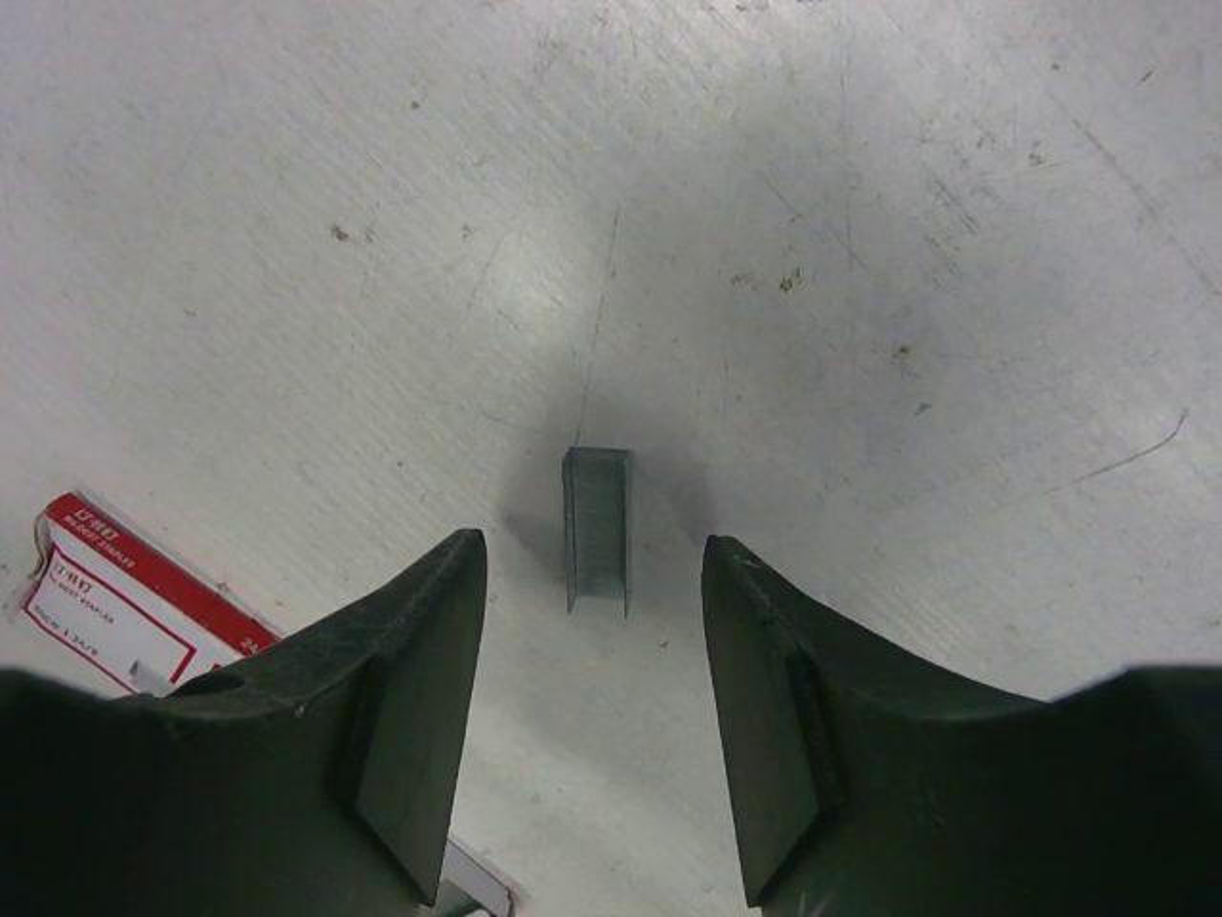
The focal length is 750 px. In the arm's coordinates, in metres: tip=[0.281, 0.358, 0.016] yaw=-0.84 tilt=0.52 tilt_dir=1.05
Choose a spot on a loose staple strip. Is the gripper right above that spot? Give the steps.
Loose staple strip: at (596, 526)
Spot straight below the gripper: (600, 529)
Offset right in the picture ≈ -0.001 m
Offset up in the picture ≈ 0.001 m
Picture right, in the arm's axes = (cos(yaw), sin(yaw)) = (cos(-0.84), sin(-0.84)) = (0.667, -0.745)
Picture up, in the arm's axes = (-sin(yaw), cos(yaw)) = (0.745, 0.667)
Move = offset right * picture right + offset up * picture up = -0.001 * (0.667, -0.745) + 0.001 * (0.745, 0.667) = (0.000, 0.001) m
Goal = tip + move = (0.281, 0.358) + (0.000, 0.001) = (0.281, 0.359) m
Distance to move = sqrt(0.000^2 + 0.001^2) = 0.001 m
Lined up (within 0.02 m)? 0.001 < 0.02, so yes
